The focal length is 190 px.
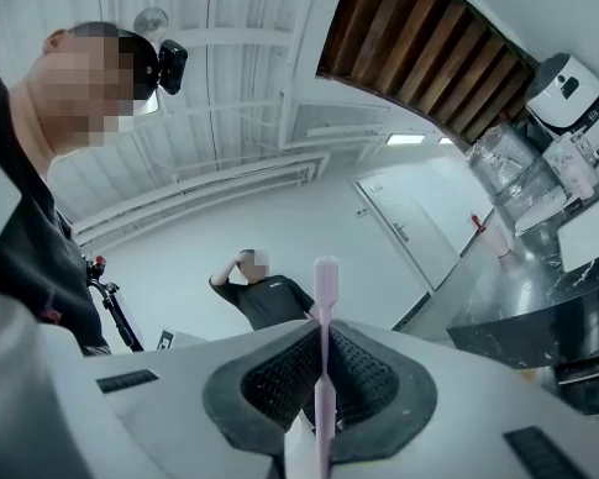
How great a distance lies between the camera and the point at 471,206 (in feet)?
10.09

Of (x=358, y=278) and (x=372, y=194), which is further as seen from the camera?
(x=372, y=194)

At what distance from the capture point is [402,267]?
7.149ft

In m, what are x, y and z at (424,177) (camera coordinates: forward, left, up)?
(3.165, -2.518, 1.276)

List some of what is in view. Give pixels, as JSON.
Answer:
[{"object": "pale pink toothbrush", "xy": [324, 329]}]

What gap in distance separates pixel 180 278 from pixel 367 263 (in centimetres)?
206.1

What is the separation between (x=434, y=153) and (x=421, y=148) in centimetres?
42.4

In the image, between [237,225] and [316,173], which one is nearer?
[237,225]

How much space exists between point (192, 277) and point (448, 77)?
3.25 m

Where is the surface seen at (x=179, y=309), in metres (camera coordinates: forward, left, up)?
(1.626, 1.163, -0.669)

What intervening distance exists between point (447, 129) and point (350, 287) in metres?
2.21

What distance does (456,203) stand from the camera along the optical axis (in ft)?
9.88

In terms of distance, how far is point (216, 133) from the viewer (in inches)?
65.81

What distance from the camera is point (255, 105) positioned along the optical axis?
1.41 metres

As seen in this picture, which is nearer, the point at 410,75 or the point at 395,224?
the point at 410,75

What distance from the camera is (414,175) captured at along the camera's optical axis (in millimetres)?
3113

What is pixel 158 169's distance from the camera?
1.65 meters

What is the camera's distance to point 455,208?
9.618 feet
